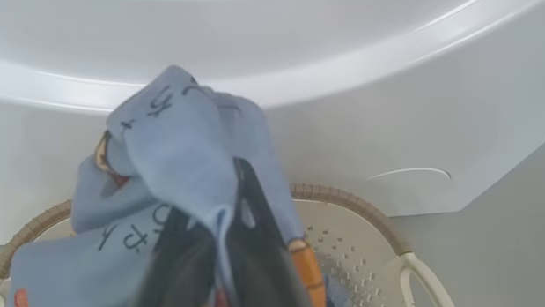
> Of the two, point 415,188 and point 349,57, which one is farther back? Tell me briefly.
That's point 415,188.
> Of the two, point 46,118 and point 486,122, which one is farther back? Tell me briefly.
That's point 486,122.
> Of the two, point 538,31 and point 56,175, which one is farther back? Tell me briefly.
That's point 56,175.
